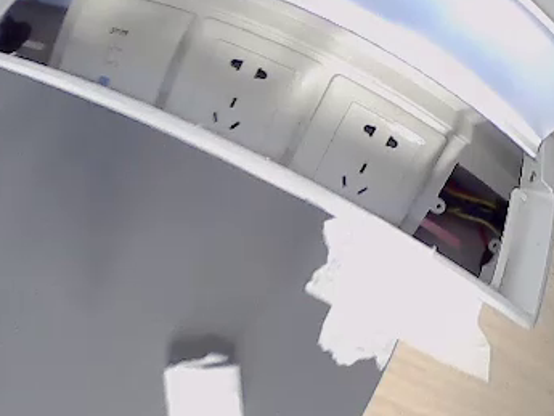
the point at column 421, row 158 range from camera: 27.8 centimetres
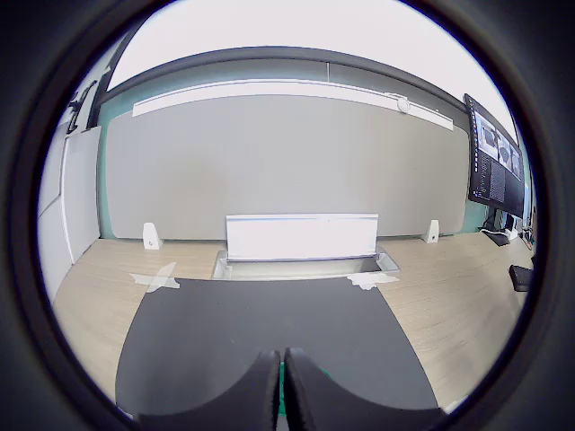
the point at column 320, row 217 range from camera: 50.6 centimetres
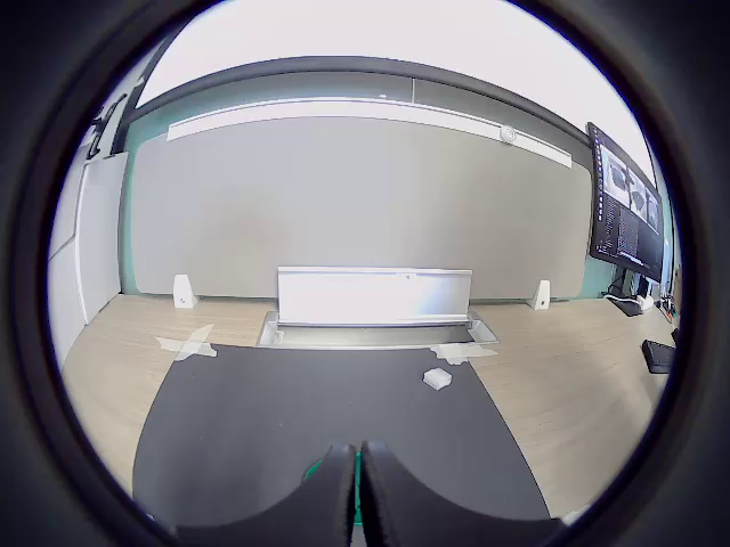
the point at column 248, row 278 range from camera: 49.5 centimetres
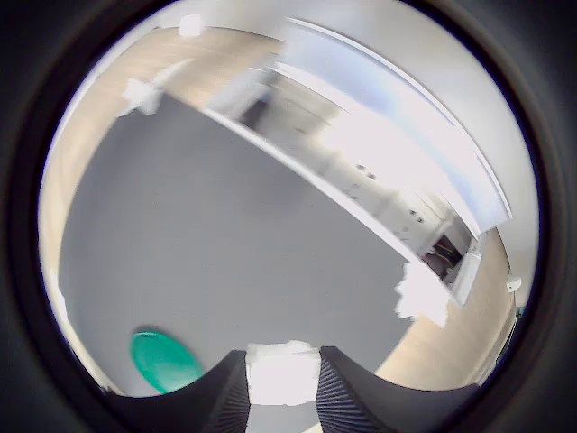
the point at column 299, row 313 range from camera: 18.7 centimetres
